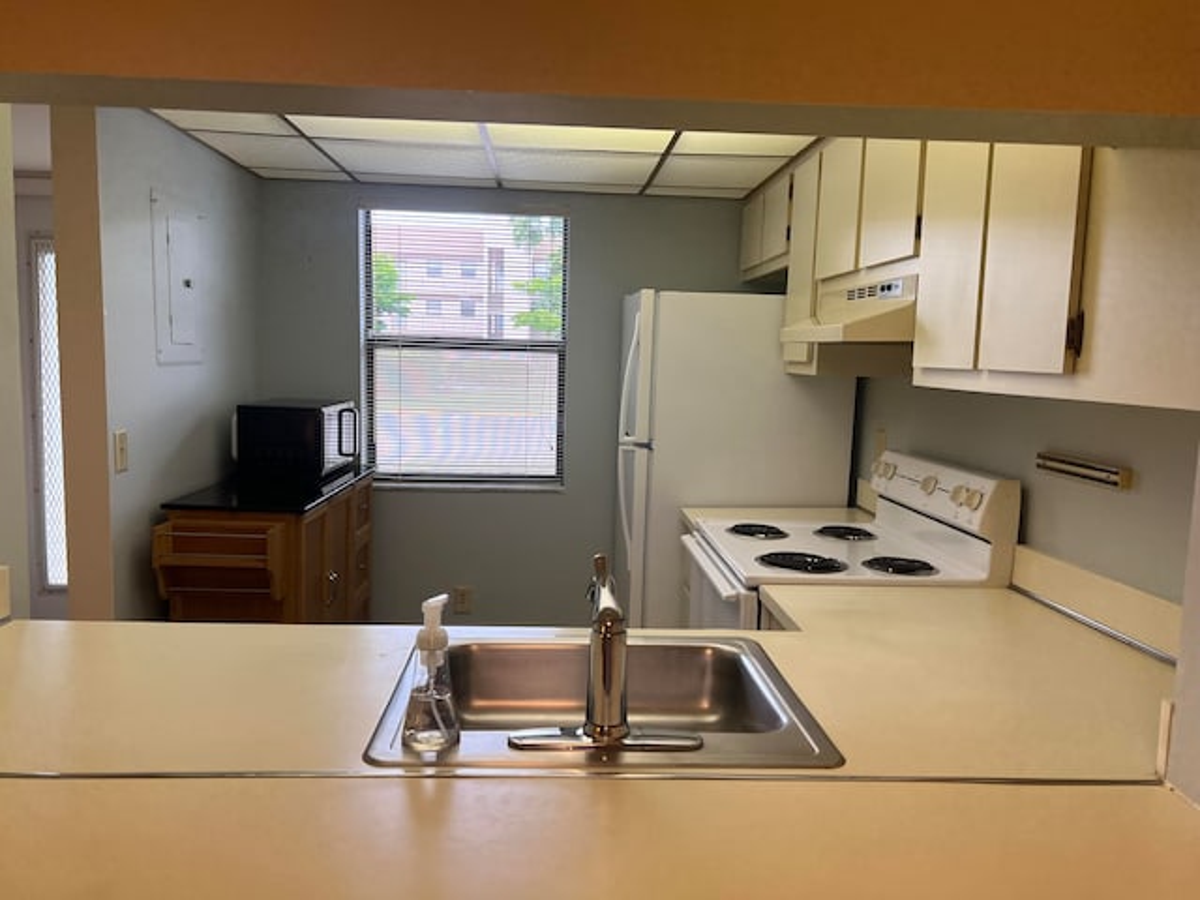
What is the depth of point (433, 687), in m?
1.135
